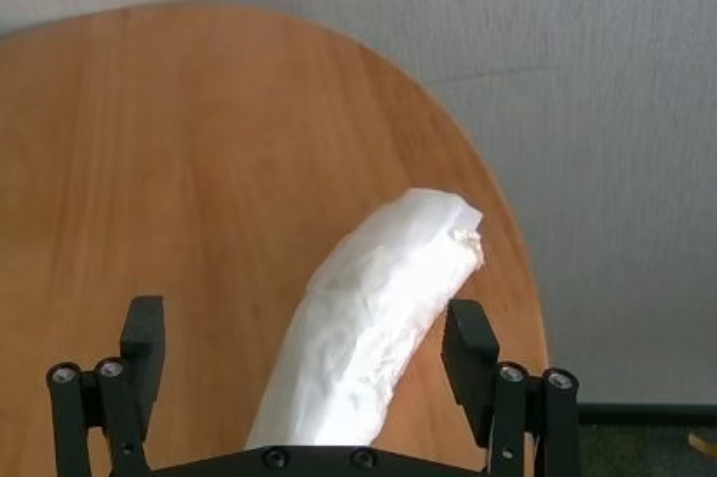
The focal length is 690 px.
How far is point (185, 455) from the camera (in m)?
0.28
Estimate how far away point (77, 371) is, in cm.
13.9
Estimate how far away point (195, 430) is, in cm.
28.2
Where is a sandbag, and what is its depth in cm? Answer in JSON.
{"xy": [390, 279], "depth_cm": 24.6}
